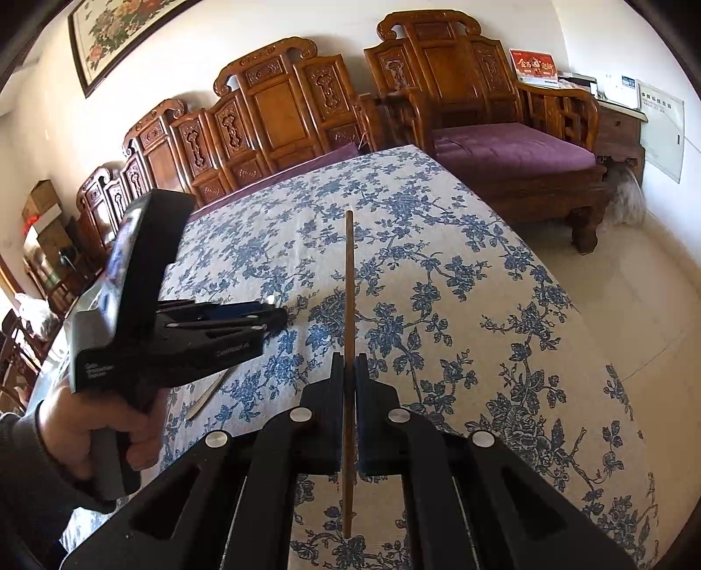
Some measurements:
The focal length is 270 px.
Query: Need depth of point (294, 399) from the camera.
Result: 18 centimeters
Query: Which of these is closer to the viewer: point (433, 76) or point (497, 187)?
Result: point (497, 187)
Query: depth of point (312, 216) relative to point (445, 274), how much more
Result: 16 centimeters
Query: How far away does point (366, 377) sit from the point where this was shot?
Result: 10 centimeters
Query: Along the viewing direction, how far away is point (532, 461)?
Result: 10 centimeters
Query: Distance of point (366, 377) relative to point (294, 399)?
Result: 10 centimeters
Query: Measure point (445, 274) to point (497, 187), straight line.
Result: 57 centimeters
